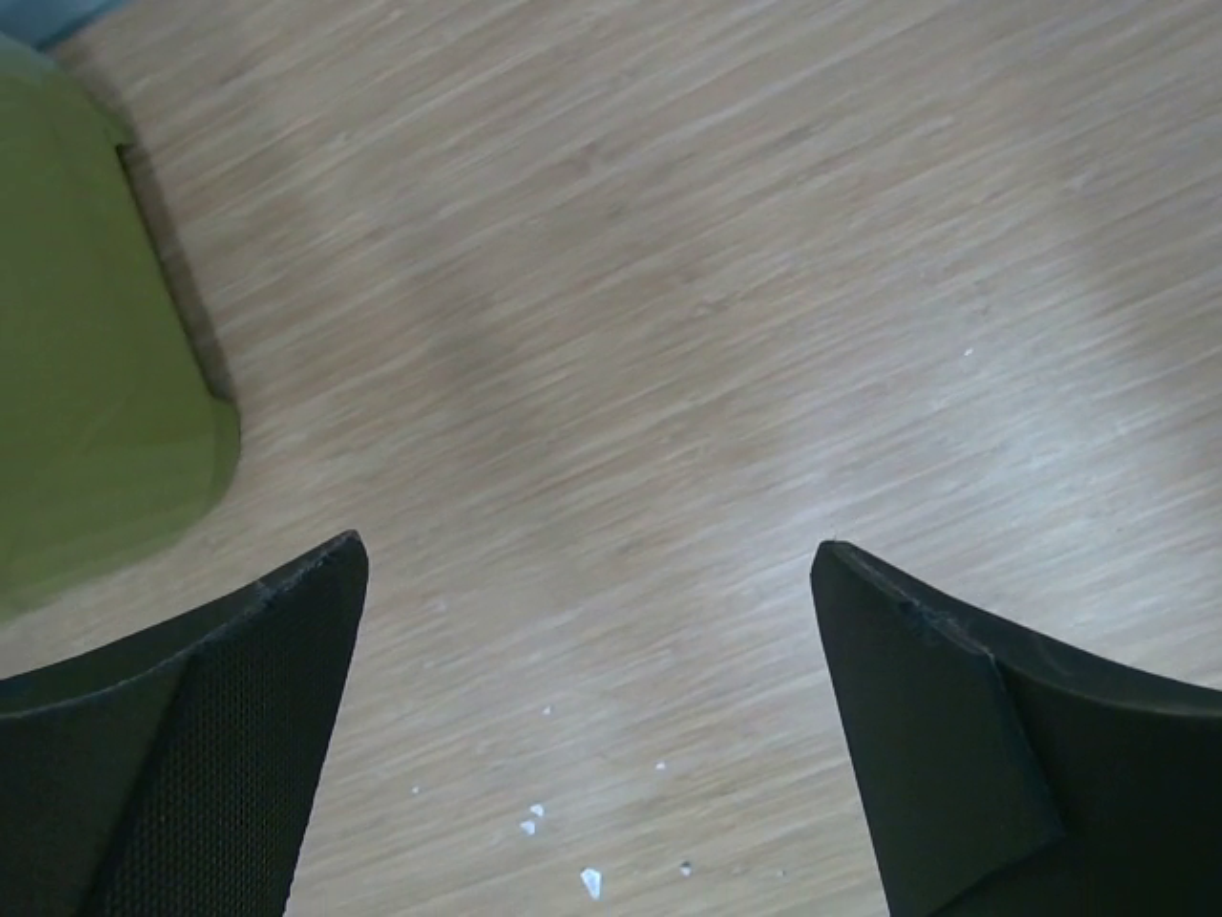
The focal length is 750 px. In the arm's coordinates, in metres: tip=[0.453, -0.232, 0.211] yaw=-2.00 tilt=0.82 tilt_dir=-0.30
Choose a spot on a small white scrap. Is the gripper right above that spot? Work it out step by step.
Small white scrap: at (592, 877)
Going straight down, the gripper lands at: (657, 477)
Error right in the picture ≈ -0.031 m
Error up in the picture ≈ -0.199 m
Picture right, in the arm's axes = (cos(yaw), sin(yaw)) = (cos(-2.00), sin(-2.00)) = (-0.416, -0.909)
Picture up, in the arm's axes = (-sin(yaw), cos(yaw)) = (0.909, -0.416)
Move = error right × picture right + error up × picture up = -0.031 × (-0.416, -0.909) + (-0.199) × (0.909, -0.416) = (-0.168, 0.111) m
Goal = tip + move = (0.453, -0.232) + (-0.168, 0.111) = (0.285, -0.121) m
Distance to move = √((-0.168)² + 0.111²) = 0.201 m
Lined up (within 0.02 m)? 0.201 ≥ 0.02, so no
